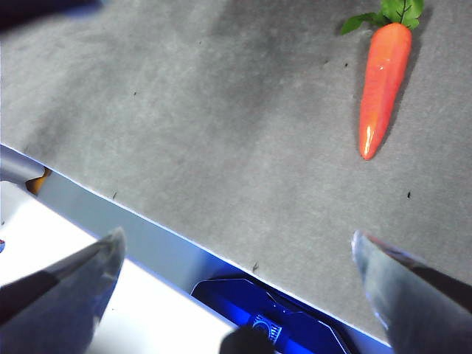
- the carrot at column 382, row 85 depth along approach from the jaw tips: 0.22 m
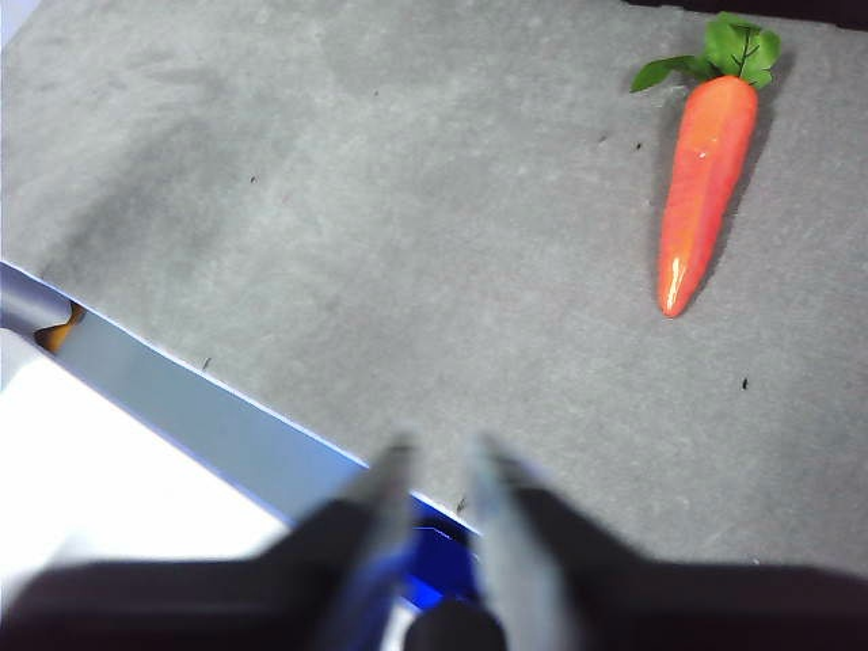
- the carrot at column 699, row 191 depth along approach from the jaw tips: 0.22 m
